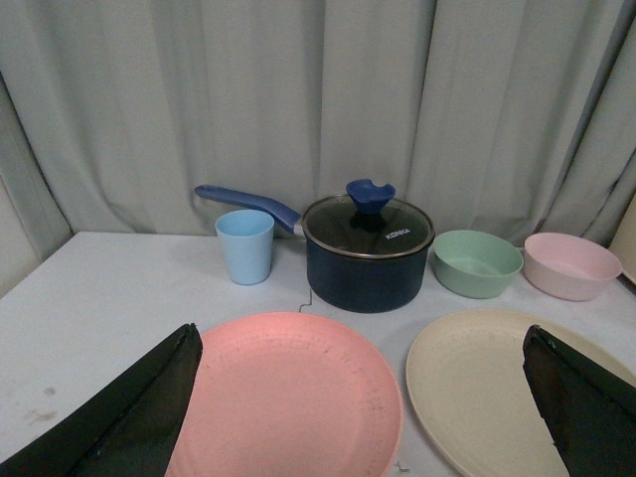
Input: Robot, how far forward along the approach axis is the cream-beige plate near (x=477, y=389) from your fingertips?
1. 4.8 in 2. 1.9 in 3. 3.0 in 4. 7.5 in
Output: 4.
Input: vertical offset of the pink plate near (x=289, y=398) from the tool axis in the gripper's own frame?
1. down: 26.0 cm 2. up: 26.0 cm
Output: 1.
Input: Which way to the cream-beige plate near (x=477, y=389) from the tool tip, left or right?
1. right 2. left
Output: 1.
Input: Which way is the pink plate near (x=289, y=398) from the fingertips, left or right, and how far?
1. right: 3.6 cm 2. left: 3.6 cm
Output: 2.
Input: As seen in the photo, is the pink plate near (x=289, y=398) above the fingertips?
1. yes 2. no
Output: 2.
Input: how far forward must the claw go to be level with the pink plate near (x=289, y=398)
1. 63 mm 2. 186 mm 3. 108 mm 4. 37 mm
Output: 2.
